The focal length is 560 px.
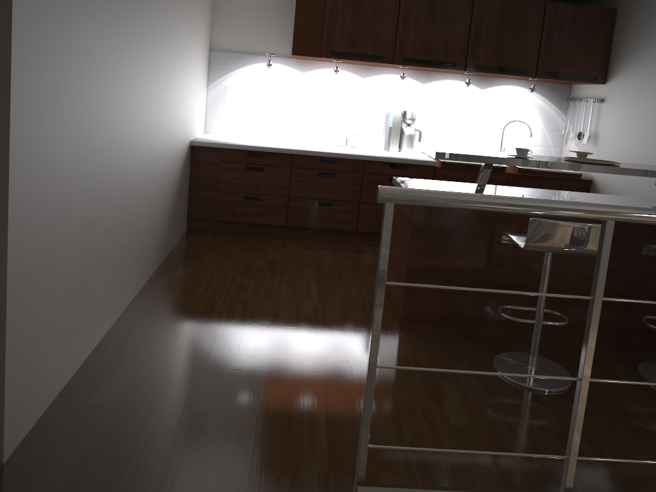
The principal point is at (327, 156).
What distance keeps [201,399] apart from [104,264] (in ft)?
2.79

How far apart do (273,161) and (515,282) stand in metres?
2.29

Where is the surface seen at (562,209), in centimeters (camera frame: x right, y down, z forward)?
(78, 18, 187)

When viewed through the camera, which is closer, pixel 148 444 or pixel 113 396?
pixel 148 444

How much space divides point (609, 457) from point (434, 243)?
1.30 meters

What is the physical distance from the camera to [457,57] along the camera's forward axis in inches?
187

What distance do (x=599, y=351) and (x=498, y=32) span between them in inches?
104

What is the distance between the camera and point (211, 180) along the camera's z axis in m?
4.81

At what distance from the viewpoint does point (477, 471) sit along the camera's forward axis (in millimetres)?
2078

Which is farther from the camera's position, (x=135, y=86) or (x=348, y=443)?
(x=135, y=86)

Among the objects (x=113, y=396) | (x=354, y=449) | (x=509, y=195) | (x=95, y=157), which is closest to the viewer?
(x=354, y=449)

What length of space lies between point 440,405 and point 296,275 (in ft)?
5.60

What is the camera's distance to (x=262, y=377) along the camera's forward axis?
260cm

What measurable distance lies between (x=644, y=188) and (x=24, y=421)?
13.6 ft

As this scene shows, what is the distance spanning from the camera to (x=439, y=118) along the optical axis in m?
5.44

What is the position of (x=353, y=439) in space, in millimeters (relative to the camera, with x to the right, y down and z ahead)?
(99, 1110, 2201)

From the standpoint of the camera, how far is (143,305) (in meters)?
3.27

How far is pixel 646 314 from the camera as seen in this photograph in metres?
3.30

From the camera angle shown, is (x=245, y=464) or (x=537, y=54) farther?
(x=537, y=54)

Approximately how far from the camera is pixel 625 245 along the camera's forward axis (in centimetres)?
324

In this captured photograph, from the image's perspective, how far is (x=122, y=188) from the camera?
9.70 feet

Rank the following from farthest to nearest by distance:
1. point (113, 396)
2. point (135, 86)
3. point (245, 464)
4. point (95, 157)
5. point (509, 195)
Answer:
point (509, 195)
point (135, 86)
point (95, 157)
point (113, 396)
point (245, 464)

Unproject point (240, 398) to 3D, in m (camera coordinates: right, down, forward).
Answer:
(-0.38, 1.04, 2.41)
